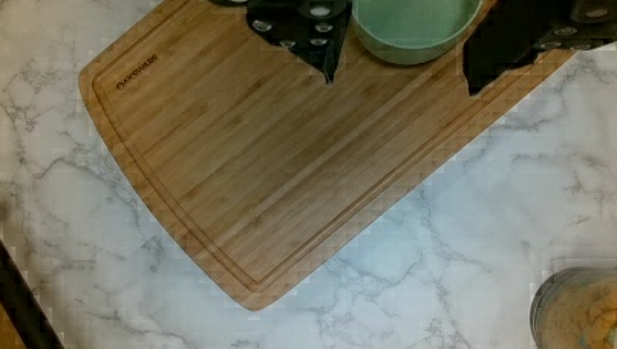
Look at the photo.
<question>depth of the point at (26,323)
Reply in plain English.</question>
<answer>About 362 mm from the camera.</answer>
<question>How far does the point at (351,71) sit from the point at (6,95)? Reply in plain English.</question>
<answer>Best guess: 351 mm.</answer>
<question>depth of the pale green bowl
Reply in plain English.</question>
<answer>Around 449 mm.</answer>
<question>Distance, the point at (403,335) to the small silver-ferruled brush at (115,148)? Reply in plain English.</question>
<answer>I can't find the small silver-ferruled brush in this picture.</answer>
